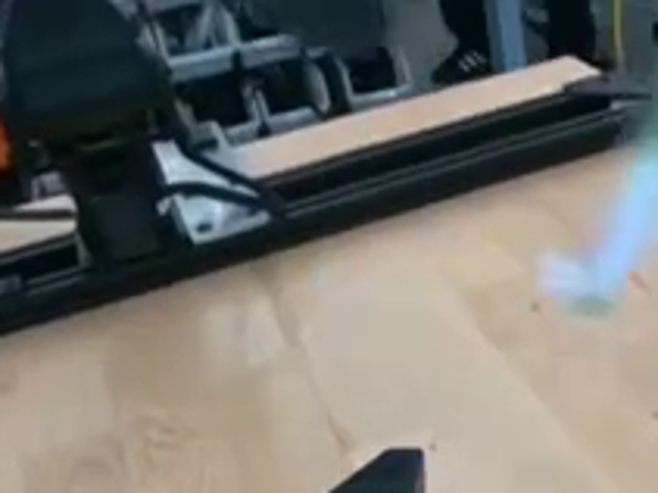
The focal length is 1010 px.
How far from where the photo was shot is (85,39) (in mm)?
545

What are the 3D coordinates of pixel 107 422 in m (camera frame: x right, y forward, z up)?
(-0.106, 0.511, -0.087)

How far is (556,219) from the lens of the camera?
1.981 ft

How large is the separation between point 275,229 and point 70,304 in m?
0.127

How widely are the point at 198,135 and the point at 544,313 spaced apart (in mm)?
309

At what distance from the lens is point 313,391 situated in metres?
0.499

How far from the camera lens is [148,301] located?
2.010ft

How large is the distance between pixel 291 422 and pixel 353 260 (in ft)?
0.504

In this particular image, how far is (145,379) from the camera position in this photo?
1.776ft

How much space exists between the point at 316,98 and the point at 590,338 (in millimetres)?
1862

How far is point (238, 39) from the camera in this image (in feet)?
7.281

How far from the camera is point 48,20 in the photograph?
0.535m

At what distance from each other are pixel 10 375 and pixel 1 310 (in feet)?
0.172

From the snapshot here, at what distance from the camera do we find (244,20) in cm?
221.5

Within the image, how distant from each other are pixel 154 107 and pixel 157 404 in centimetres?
16.6

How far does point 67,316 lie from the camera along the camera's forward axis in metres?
0.616

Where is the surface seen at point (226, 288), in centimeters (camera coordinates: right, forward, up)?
(-5.8, 61.0, -2.6)

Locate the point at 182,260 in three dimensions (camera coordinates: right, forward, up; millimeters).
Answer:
(-85, 623, -10)
